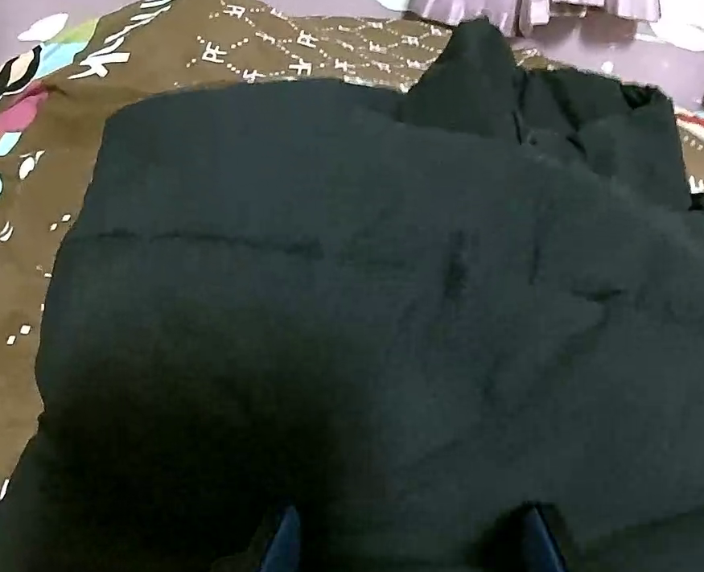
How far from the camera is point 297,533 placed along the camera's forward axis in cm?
9.9

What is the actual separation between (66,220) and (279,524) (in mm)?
211

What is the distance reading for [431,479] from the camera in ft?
0.35

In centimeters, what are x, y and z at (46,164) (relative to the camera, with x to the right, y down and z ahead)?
(-23.4, -10.5, 32.0)

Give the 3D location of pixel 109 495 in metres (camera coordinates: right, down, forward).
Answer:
(-0.064, 0.050, 0.106)

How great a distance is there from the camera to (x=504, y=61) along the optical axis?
310mm

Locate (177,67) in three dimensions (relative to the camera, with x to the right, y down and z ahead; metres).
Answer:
(-0.199, -0.254, 0.497)

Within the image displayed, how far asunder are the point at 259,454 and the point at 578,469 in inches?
3.13

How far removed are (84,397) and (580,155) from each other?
313 millimetres

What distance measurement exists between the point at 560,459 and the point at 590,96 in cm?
32.5

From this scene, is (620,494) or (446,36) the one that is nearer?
(620,494)

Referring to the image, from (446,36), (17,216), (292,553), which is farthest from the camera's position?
(446,36)

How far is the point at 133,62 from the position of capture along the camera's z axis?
0.51 meters

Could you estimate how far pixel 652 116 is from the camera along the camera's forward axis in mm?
324

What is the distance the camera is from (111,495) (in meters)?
0.11

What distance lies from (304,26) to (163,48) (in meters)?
0.21

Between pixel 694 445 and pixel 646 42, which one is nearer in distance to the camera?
pixel 694 445

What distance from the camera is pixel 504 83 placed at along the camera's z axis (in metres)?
0.30

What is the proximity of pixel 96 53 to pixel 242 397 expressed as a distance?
2.049ft

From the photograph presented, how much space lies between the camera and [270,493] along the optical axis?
108 millimetres

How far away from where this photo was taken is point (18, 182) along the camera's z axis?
1.160 feet

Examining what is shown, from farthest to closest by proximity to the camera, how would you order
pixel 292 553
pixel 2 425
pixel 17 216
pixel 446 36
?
pixel 446 36
pixel 17 216
pixel 2 425
pixel 292 553

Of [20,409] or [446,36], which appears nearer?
[20,409]
